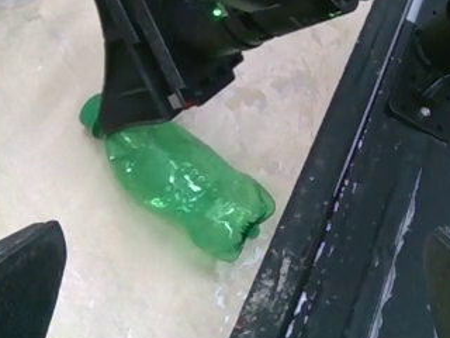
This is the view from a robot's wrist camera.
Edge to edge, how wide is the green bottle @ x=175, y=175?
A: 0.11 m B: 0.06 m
B: 0.06 m
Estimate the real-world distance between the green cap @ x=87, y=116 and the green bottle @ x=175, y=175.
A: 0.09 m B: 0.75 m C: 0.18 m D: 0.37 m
A: 0.09 m
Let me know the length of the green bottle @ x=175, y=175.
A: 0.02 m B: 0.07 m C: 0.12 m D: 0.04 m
C: 0.12 m
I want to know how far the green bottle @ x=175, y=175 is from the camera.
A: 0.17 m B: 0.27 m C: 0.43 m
C: 0.43 m
